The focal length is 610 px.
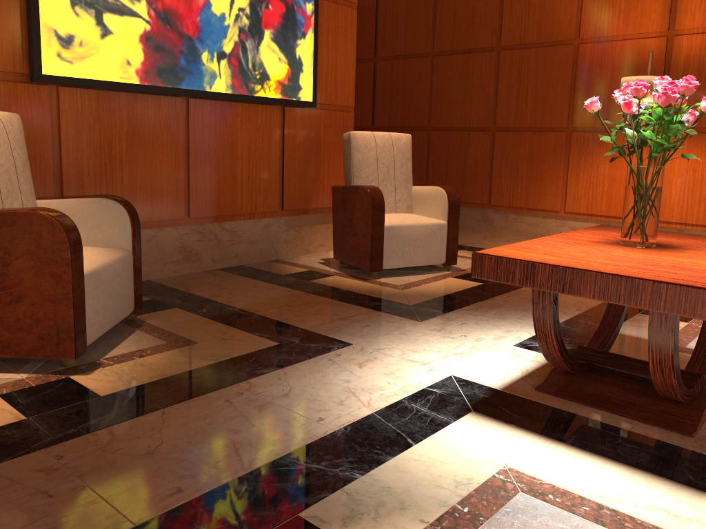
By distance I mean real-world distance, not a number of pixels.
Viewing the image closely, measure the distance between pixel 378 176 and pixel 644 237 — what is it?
2465mm

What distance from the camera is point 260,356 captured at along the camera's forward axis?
8.17ft

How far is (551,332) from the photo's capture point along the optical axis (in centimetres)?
201

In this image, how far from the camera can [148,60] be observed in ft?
11.5

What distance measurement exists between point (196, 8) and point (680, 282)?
3.15m

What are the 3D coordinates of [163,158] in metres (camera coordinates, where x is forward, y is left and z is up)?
(3.72, 1.15, 0.50)

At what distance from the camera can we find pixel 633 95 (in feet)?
6.98

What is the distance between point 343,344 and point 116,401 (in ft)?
3.24

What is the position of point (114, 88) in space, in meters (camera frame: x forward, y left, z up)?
(3.36, 1.31, 0.83)

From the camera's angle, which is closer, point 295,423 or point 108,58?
point 295,423

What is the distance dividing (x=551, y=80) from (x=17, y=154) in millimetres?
4767

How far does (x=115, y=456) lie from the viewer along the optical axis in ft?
5.50

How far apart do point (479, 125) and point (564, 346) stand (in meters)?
4.61

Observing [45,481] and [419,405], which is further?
[419,405]

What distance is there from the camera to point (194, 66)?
12.2 ft

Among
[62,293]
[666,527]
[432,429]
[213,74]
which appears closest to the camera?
[666,527]

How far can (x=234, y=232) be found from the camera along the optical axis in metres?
4.24

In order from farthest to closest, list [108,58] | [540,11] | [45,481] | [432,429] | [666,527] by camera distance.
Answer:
1. [540,11]
2. [108,58]
3. [432,429]
4. [45,481]
5. [666,527]

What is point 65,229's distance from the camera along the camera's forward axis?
2.20 meters

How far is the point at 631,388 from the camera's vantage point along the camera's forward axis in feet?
7.06

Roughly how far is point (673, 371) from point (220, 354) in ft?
5.40

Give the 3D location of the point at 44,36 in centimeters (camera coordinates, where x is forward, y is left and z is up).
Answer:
(307, 155, 102)

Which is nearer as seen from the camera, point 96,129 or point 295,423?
point 295,423
